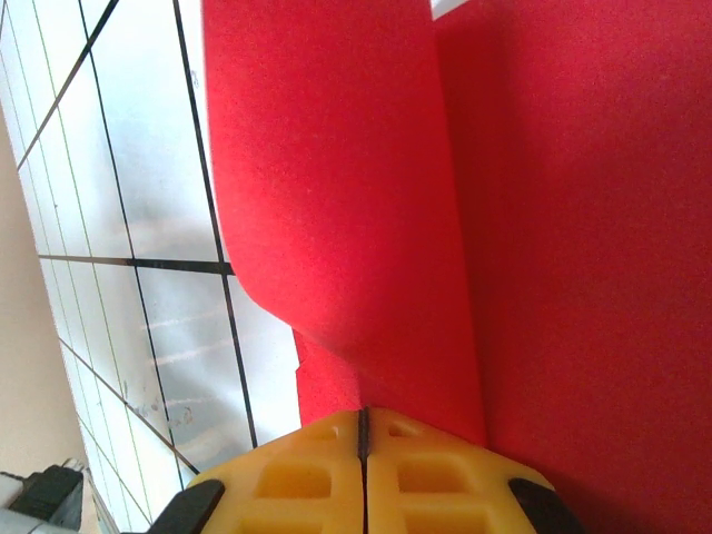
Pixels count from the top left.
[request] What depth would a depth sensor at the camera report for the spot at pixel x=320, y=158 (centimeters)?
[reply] 7.2 centimeters
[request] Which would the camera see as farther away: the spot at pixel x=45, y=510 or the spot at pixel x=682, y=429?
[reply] the spot at pixel x=45, y=510
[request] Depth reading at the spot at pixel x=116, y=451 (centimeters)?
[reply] 37.9 centimeters
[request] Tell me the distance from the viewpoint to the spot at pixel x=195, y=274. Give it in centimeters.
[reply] 15.7 centimeters
